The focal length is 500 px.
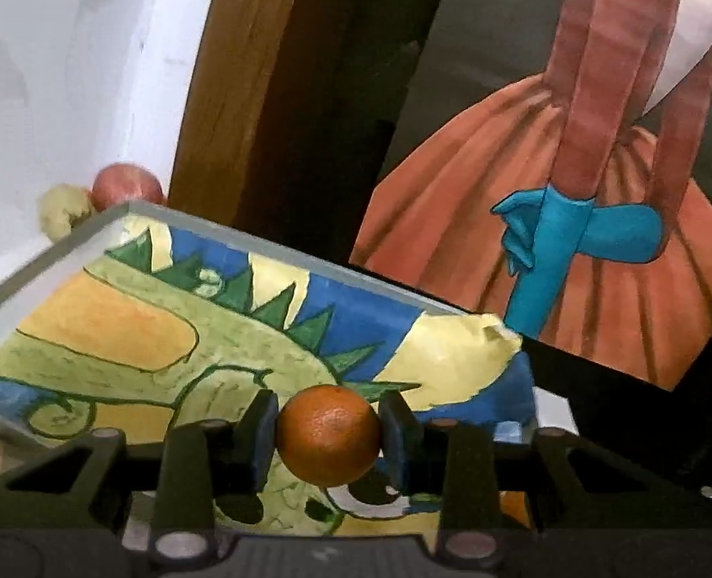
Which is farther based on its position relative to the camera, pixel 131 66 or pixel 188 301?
pixel 131 66

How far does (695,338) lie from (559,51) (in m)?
0.491

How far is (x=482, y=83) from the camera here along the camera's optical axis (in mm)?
570

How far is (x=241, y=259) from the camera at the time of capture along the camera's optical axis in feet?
1.331

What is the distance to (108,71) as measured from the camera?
1.259ft

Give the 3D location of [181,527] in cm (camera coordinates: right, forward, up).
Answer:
(-2.5, 6.4, -3.5)

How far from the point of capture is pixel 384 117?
24.15 inches

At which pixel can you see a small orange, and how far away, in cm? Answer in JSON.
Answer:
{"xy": [331, 434], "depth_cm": 14.1}

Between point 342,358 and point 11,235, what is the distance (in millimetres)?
295

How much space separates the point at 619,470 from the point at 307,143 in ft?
1.922

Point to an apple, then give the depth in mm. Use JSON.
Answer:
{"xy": [125, 185], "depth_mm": 397}

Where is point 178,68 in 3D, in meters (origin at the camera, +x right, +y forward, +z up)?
(-0.169, 0.421, 0.214)

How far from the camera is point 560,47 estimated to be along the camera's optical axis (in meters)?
0.529

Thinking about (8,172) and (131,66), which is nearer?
(8,172)

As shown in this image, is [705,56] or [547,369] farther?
[547,369]

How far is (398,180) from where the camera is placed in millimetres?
649

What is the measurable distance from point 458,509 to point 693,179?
69.2 centimetres

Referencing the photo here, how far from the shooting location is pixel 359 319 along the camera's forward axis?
40.5 cm

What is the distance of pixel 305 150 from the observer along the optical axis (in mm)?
616
